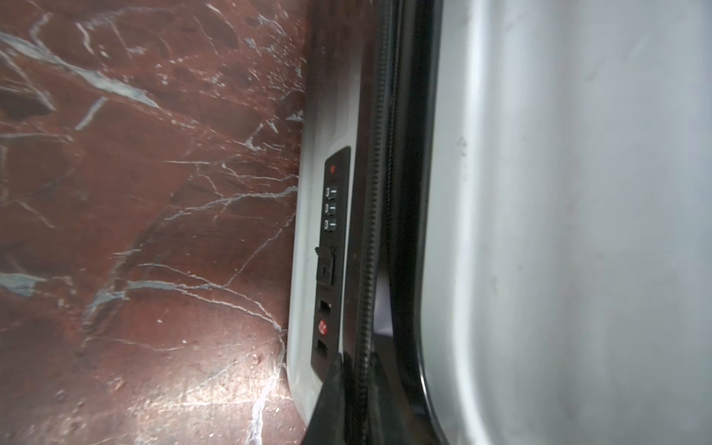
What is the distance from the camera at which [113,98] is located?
14.0 centimetres

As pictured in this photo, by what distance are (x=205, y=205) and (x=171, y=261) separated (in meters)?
0.037

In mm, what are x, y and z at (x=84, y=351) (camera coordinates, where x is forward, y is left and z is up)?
(128, 139, -63)

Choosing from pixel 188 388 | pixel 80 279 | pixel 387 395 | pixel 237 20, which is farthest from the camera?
pixel 237 20

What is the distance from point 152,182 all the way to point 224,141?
0.048 meters

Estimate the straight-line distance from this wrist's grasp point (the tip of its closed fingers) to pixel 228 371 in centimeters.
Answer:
11.4

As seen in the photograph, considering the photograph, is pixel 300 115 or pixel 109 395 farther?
pixel 300 115

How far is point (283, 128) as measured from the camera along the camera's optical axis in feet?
0.631

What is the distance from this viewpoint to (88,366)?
128 mm

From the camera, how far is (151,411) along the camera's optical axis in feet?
0.461

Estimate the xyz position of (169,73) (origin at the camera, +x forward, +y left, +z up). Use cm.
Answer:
(15.5, 11.6, 8.6)

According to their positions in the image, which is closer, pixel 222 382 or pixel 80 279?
pixel 80 279

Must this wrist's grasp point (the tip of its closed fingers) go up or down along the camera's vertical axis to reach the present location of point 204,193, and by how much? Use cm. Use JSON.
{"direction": "up", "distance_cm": 6.7}

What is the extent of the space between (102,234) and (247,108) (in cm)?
11.1

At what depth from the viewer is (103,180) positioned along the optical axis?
0.135 metres

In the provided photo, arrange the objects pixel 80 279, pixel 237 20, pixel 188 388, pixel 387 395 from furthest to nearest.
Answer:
pixel 237 20
pixel 188 388
pixel 80 279
pixel 387 395

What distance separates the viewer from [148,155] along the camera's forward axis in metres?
0.147

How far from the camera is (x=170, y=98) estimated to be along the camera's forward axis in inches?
6.08

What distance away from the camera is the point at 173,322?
0.487 feet

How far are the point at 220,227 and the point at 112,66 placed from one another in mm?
101

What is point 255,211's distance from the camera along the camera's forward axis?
0.178 meters

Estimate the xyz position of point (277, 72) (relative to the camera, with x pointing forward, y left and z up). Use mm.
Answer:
(192, 60, 107)

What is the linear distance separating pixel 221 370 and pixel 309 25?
25.4 cm

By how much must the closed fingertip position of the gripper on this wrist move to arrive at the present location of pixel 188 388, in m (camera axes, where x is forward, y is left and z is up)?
(0.055, 0.101, -0.044)

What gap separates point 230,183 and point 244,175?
0.035 ft

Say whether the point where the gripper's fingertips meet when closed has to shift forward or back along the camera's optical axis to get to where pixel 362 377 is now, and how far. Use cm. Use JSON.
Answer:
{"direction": "back", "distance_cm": 2.0}

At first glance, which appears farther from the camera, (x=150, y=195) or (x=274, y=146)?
(x=274, y=146)
